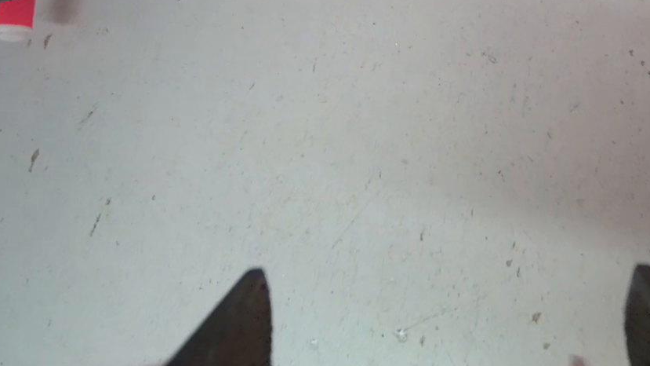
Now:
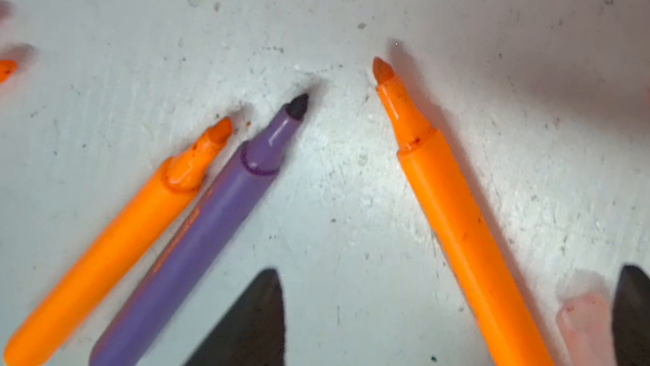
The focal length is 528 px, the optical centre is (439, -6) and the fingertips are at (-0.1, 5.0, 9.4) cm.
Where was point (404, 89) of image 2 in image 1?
out of view
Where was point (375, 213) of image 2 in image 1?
out of view
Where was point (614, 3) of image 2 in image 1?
out of view
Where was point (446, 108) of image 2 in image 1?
out of view
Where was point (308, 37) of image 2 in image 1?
[502, 361]
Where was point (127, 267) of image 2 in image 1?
out of view
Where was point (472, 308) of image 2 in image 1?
out of view
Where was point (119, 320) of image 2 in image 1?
out of view
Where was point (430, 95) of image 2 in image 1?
out of view
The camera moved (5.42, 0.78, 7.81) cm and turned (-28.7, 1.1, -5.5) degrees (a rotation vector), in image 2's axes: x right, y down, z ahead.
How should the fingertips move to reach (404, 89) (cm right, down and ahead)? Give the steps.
Same point in image 1: out of view, so can't triangulate
Depth ≈ 15.5 cm
Right of the camera ≈ -1.0 cm
Down from the camera ≈ 2.6 cm
From the fingertips = (right, down, depth) - fingertips = (-1.0, 2.6, 15.5) - (-0.1, 5.0, 9.4) = (-0.9, -2.4, 6.1) cm
Would closing now pinch that exact spot? no
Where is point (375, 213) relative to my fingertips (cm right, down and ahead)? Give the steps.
Same point in image 1: out of view, so can't triangulate
Depth ≈ 16.8 cm
Right of the camera ≈ -2.0 cm
Down from the camera ≈ 6.5 cm
From the fingertips = (right, down, depth) - fingertips = (-2.0, 6.5, 16.8) - (-0.1, 5.0, 9.4) = (-1.9, 1.5, 7.4) cm
Would closing now pinch that exact spot? no
